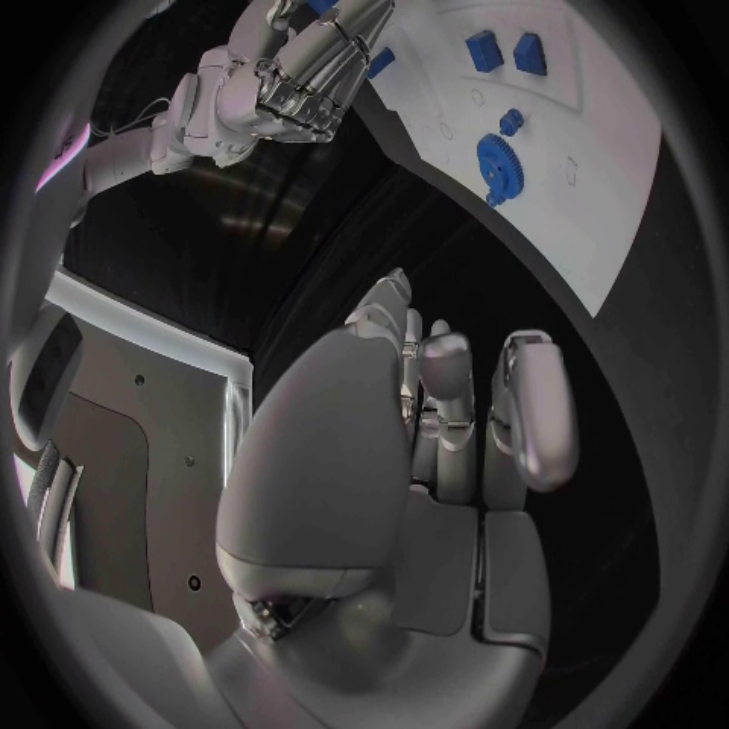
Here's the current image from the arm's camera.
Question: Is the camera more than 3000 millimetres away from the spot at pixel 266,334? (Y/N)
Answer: N

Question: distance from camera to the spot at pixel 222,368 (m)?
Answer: roughly 1.283 metres

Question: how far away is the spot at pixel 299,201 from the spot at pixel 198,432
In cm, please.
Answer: roughly 126.1 centimetres

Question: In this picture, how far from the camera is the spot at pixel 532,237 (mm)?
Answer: roughly 182 millimetres

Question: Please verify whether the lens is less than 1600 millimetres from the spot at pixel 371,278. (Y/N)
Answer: Y

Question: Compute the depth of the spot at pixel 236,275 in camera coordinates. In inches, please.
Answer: roughly 40.9 inches

